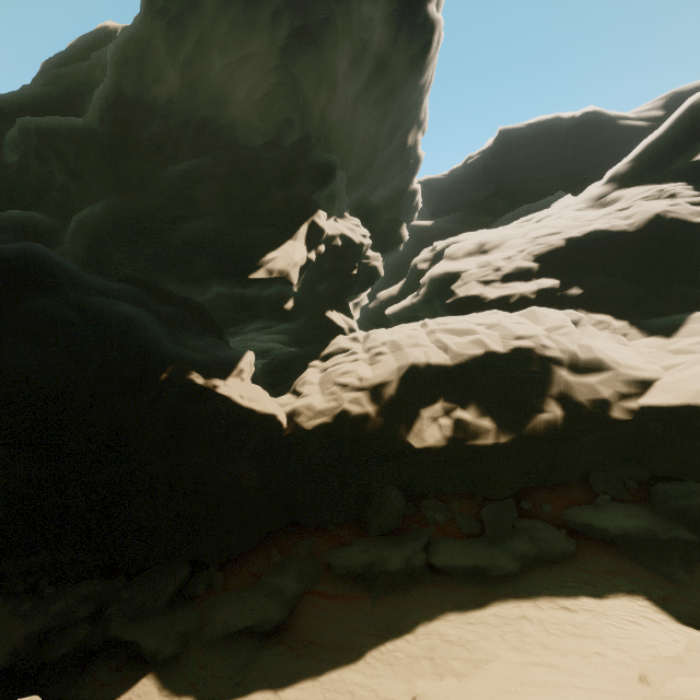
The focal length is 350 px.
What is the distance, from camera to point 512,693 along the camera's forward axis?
6.26 m

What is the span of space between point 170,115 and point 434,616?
925 inches

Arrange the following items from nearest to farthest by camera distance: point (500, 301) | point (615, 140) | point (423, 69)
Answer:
point (500, 301) → point (423, 69) → point (615, 140)

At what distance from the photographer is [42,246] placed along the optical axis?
9.39 metres

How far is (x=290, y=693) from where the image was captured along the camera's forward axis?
7.70m

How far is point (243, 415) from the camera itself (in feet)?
37.3

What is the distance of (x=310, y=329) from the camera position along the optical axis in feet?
58.1

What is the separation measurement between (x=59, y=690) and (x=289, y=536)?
6.27 m

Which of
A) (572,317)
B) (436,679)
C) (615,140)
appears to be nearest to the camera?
(436,679)

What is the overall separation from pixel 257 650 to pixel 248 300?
11.1 meters

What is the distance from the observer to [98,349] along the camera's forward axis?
28.1 ft

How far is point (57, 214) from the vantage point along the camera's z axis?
17953 mm

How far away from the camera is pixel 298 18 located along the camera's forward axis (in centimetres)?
1706

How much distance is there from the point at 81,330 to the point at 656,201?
85.4 ft

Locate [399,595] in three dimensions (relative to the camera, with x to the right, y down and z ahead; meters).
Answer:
(1.33, 6.57, 9.37)

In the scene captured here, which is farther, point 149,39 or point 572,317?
point 149,39

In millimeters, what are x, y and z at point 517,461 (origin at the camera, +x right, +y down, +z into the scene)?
(5404, 3573, 11266)

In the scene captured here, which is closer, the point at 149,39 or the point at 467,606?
the point at 467,606

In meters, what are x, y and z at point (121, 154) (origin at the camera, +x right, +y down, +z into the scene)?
(-10.85, -9.29, 16.66)

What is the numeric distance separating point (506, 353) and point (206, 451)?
1086 cm

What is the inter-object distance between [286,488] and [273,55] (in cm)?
2011

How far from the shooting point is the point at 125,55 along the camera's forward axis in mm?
17516

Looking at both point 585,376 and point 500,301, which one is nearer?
point 585,376
